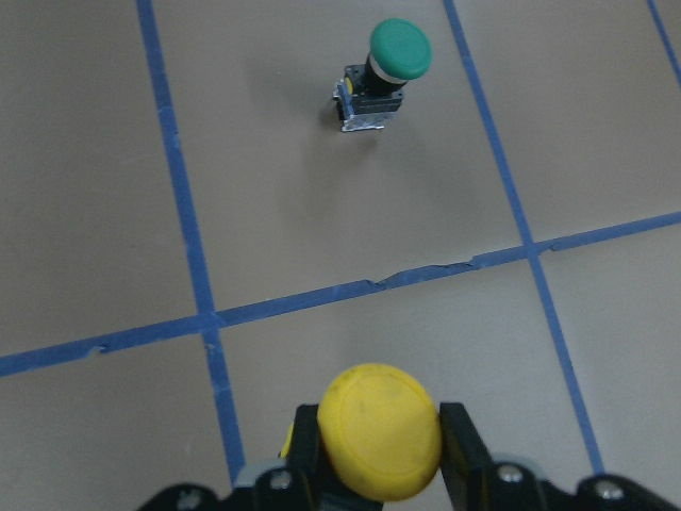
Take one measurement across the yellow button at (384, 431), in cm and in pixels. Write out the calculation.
Physical size: about 3.5 cm
Edges: (327, 450), (436, 414)
Apparent size = sqrt((436 - 327)^2 + (450 - 414)^2) = 115 px
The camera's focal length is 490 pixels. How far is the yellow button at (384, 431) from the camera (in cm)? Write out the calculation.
Distance from the camera = focal length * physical size / apparent size = 490 * 3.5 / 115 = 14.9 cm
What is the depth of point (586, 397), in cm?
35.6
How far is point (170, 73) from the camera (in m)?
0.315
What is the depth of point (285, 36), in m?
0.348
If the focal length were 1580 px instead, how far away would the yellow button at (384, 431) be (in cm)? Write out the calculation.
Distance from the camera = focal length * physical size / apparent size = 1580 * 3.5 / 115 = 48.1 cm
